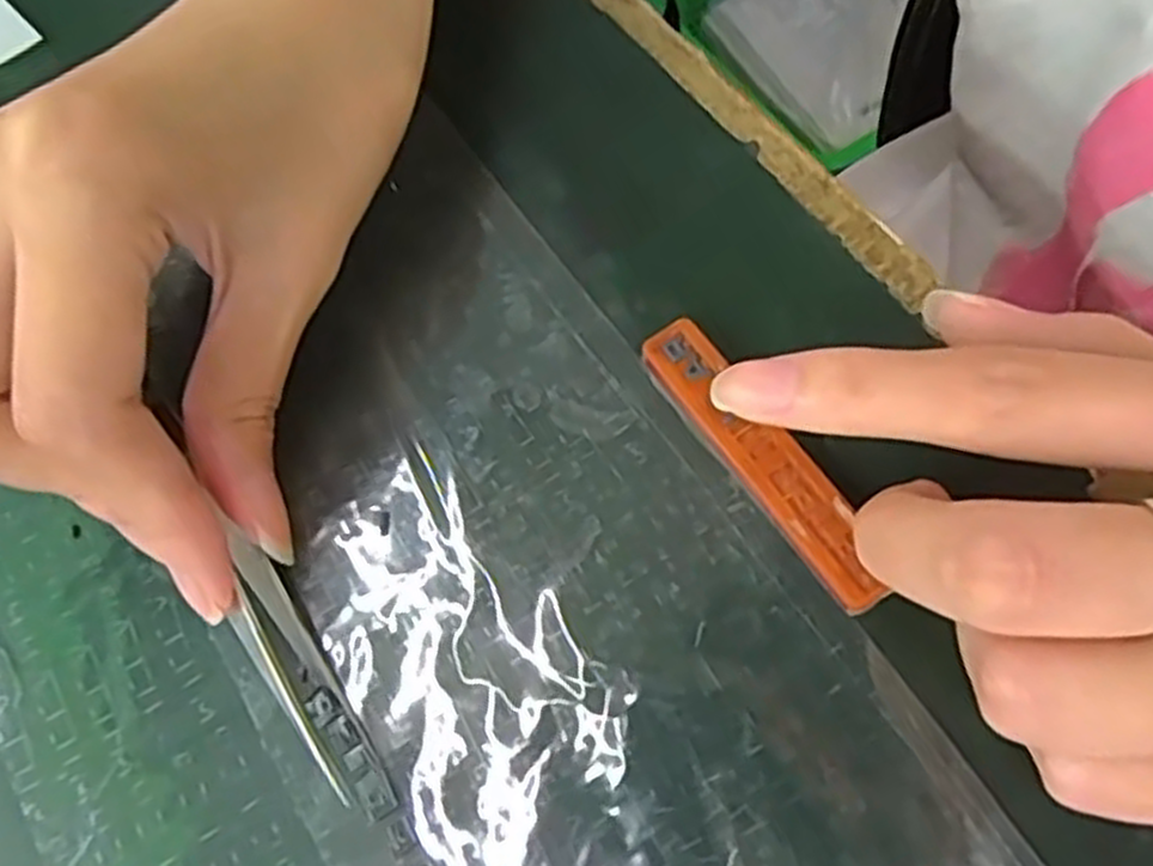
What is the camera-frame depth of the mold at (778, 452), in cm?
18.1
